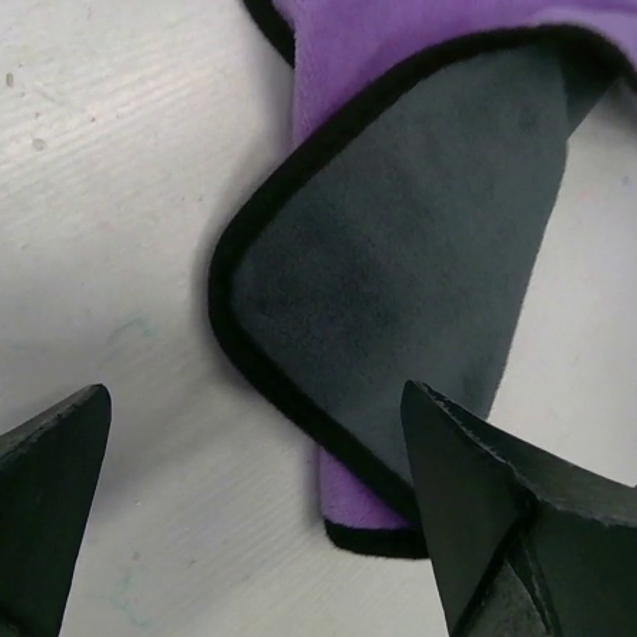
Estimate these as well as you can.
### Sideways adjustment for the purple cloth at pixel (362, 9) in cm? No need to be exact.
Right by 3 centimetres

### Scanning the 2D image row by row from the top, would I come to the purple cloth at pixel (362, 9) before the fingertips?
Yes

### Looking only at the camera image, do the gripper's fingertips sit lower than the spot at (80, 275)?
Yes

